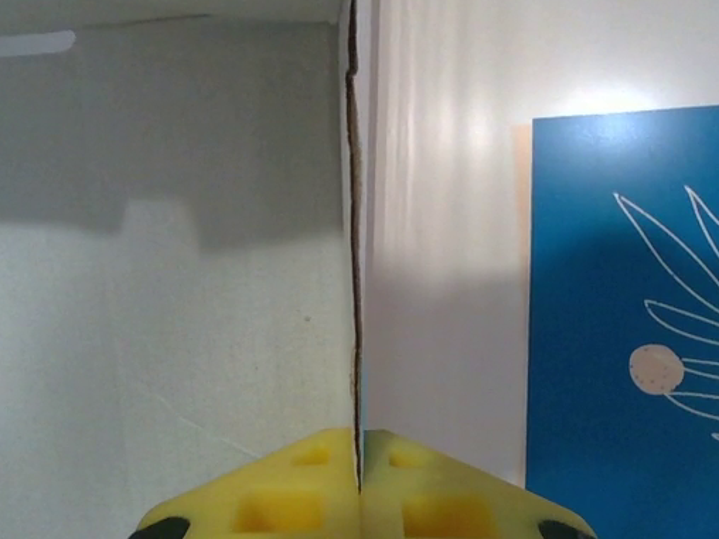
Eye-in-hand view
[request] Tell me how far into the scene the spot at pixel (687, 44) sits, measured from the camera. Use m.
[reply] 0.400
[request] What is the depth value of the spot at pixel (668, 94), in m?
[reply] 0.403
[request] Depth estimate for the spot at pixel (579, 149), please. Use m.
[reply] 0.425
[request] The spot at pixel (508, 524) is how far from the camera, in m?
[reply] 0.064
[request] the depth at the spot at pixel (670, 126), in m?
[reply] 0.402
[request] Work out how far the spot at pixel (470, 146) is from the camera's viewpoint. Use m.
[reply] 0.455
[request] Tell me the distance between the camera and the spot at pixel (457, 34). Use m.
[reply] 0.462
